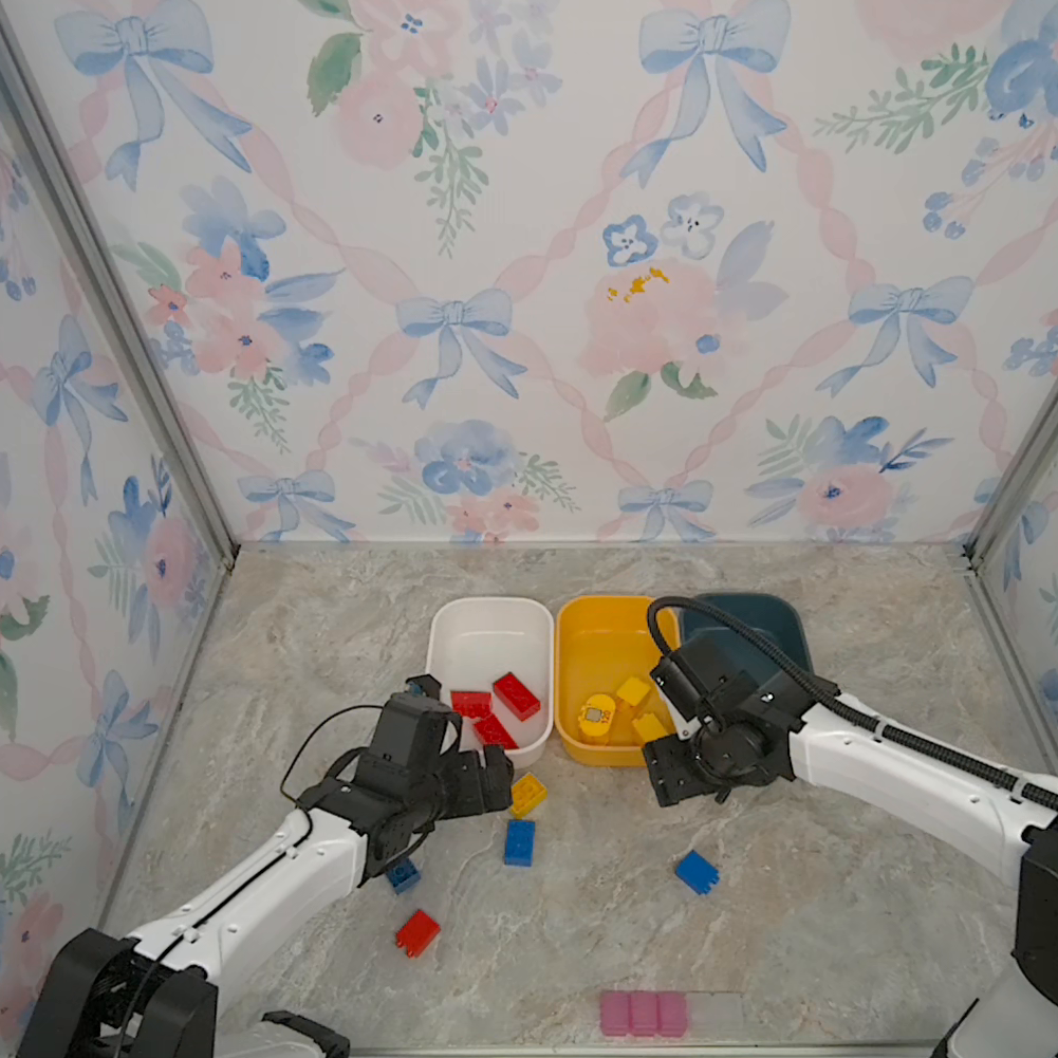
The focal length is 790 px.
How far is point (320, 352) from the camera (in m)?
1.014
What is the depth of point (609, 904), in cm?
88.5
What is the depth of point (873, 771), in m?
0.557
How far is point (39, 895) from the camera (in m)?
0.824
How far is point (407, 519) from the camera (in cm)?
122.9
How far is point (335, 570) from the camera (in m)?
1.202
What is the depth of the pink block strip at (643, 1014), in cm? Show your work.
Real span ≈ 9.1 cm
Edge pixels: (599, 1014), (687, 1014)
Span in pixels = 687 − 599 = 88 px
Distance from the camera = focal length × real span ÷ span in pixels = 790 × 9.1 ÷ 88 = 81.7 cm
